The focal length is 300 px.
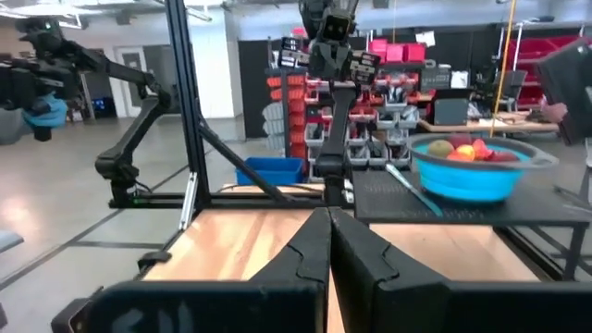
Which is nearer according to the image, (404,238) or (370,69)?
(370,69)

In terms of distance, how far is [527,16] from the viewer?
435.2cm

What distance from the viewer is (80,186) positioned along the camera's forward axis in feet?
11.813

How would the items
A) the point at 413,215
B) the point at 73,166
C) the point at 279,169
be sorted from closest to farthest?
the point at 413,215
the point at 279,169
the point at 73,166

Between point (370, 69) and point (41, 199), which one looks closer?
point (370, 69)

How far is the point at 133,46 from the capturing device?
16.283 feet

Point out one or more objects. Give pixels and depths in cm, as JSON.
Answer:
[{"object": "bowl", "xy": [481, 176], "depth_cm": 43.7}, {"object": "thin silvery-blue utensil", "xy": [413, 189], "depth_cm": 54.6}]

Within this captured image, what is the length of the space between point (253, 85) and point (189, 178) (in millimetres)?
3993

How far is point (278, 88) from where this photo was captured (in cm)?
292.0

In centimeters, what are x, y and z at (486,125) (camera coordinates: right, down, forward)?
(135.7, -31.5, 213.9)

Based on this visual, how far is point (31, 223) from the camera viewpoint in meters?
2.726

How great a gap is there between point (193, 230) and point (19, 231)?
2.886 metres

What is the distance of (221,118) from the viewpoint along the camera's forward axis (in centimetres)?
528.1

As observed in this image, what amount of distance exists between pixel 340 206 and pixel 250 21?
4.960 meters

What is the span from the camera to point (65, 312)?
41.2 centimetres

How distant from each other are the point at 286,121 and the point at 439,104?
1.325 m

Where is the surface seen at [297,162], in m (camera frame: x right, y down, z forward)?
(-0.001, -0.059, 2.655)

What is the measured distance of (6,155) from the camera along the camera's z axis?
511.3cm
